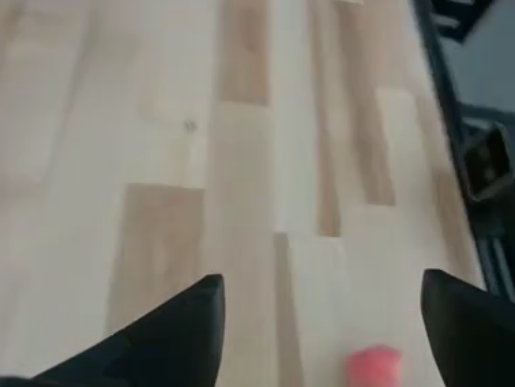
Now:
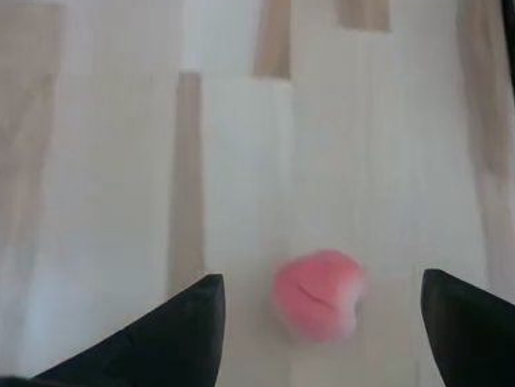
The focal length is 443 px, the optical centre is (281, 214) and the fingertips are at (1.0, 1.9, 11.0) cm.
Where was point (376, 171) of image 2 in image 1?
[399, 293]
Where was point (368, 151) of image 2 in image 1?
[393, 282]
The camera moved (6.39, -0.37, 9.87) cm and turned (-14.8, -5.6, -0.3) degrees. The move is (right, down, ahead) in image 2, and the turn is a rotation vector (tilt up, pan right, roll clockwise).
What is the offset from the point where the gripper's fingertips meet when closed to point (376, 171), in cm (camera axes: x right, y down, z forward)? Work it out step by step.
Same point in image 1: (399, 293)
Lens distortion: small
Corrected for the turn = (399, 293) rotated by (14.8, 5.6, 0.3) degrees = (445, 179)
Disparity in x = 445 - 376 = 69 px
Pixels from centre = 445 - 281 = 164 px
Depth = (focal length * move right - pixels from centre * move ahead) / disparity = (443 * 6.39 - 164 * 9.87) / 69 = (2830.77 - 1618.68) / 69 = 1212.09 / 69 = 17.6 cm
Right of the camera = (x - centre x) * depth / focal length = (376 - 281) * 17.6 / 443 = 3.8 cm
Down from the camera = (y - centre y) * depth / focal length = (171 - 214) * 17.6 / 443 = -1.7 cm
From the fingertips = (right, down, depth) - fingertips = (3.8, -1.7, 17.6) - (1.0, 1.9, 11.0) = (2.8, -3.6, 6.6) cm
Between the fingers? no
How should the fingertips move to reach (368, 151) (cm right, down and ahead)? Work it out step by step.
Same point in image 1: (393, 282)
Lens distortion: small
Corrected for the turn = (393, 282) rotated by (14.8, 5.6, 0.3) degrees = (440, 168)
Disparity in x = 440 - 368 = 72 px
Pixels from centre = 440 - 281 = 159 px
Depth = (focal length * move right - pixels from centre * move ahead) / disparity = (443 * 6.39 - 159 * 9.87) / 72 = (2830.77 - 1569.33) / 72 = 1261.44 / 72 = 17.5 cm
Right of the camera = (x - centre x) * depth / focal length = (368 - 281) * 17.5 / 443 = 3.4 cm
Down from the camera = (y - centre y) * depth / focal length = (151 - 214) * 17.5 / 443 = -2.5 cm
From the fingertips = (right, down, depth) - fingertips = (3.4, -2.5, 17.5) - (1.0, 1.9, 11.0) = (2.4, -4.4, 6.5) cm
Between the fingers? no
